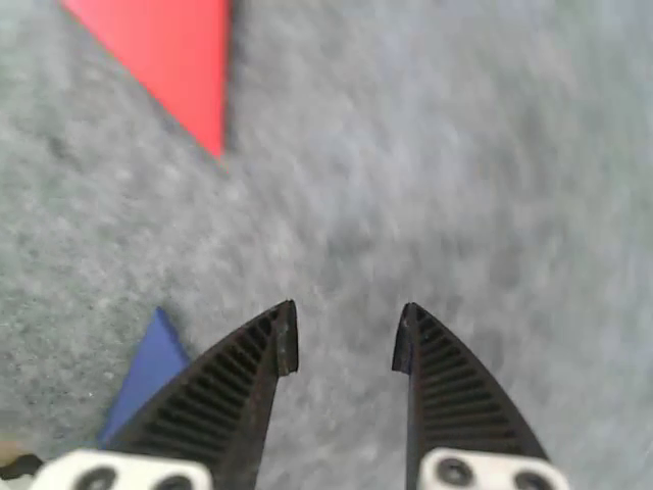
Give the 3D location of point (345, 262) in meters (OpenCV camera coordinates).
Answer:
(0.003, 0.007, 0.180)

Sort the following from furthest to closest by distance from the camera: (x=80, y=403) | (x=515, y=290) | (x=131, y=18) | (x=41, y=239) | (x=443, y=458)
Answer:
1. (x=515, y=290)
2. (x=80, y=403)
3. (x=41, y=239)
4. (x=131, y=18)
5. (x=443, y=458)

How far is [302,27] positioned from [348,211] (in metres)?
0.064

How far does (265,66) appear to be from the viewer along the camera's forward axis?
0.150 meters

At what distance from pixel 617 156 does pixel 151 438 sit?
0.193 metres

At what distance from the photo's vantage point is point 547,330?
0.209 metres

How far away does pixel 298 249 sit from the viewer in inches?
6.87

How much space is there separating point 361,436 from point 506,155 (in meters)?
0.137

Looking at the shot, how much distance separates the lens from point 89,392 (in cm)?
17.7

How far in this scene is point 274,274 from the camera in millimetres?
176

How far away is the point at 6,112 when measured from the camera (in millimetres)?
141

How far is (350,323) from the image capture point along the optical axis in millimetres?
190

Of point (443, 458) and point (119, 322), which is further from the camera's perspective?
point (119, 322)

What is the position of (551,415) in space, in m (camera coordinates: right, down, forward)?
(0.106, 0.084, 0.228)

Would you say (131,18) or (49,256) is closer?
(131,18)

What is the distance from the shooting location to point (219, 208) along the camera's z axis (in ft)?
0.536

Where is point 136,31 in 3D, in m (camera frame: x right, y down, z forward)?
(-0.059, -0.063, 0.135)

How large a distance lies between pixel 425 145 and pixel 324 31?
53 mm

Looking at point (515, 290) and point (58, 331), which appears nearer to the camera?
point (58, 331)

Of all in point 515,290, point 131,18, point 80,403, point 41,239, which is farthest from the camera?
point 515,290

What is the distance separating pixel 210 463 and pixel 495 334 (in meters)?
0.157

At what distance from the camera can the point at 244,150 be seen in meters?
0.158

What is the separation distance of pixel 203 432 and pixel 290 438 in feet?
0.428
